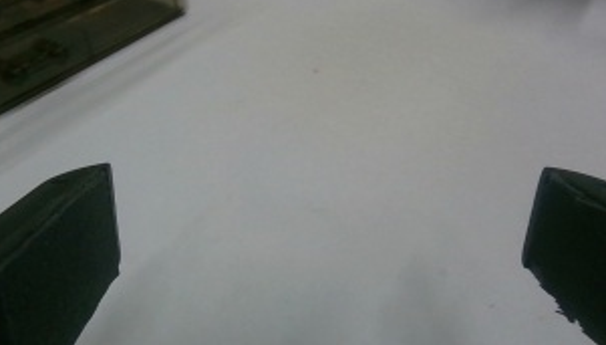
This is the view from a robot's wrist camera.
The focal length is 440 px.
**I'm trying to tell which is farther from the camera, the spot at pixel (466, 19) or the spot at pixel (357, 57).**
the spot at pixel (466, 19)

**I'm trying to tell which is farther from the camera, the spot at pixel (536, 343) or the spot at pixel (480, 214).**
the spot at pixel (480, 214)

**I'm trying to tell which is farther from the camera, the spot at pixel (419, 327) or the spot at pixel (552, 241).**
the spot at pixel (419, 327)

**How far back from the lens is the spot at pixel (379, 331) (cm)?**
about 14.7 centimeters

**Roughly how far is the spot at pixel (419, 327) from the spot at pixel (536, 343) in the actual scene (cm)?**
about 3.7 centimeters

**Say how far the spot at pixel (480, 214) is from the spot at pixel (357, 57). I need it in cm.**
about 12.9 centimeters

